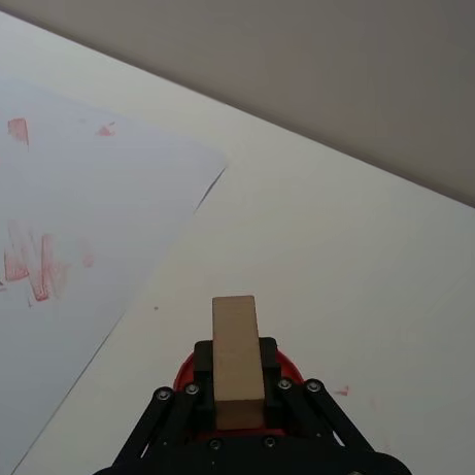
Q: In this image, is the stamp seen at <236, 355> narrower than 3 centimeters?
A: Yes
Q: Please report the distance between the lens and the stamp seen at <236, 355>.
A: Seen from the camera, the stamp seen at <236, 355> lies at a depth of 15.1 centimeters.
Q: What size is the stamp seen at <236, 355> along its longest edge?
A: At its longest, the stamp seen at <236, 355> measures roughly 4.9 centimeters.
